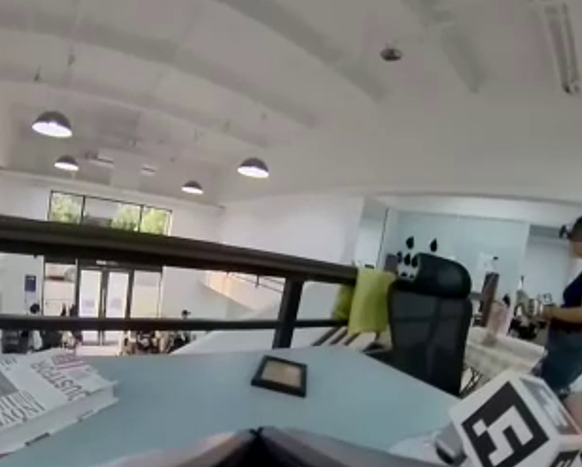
How much distance separates the camera from the spot at <388, 326>? Reply in plain English.
Along the camera's viewing axis, the spot at <388, 326> is 1.18 m out.

Ranking the spot at <280, 186> and the spot at <180, 104> by distance from the camera, which comes out farther? Reply in plain English.
As for the spot at <280, 186> and the spot at <180, 104>, the farther away is the spot at <280, 186>.

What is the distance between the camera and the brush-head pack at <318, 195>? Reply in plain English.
No brush-head pack in view, so I can't say.

Is the dark railing at <14, 229> or is the spot at <291, 225> the farther one from the camera? Reply in plain English.
As for the dark railing at <14, 229> and the spot at <291, 225>, the farther away is the spot at <291, 225>.

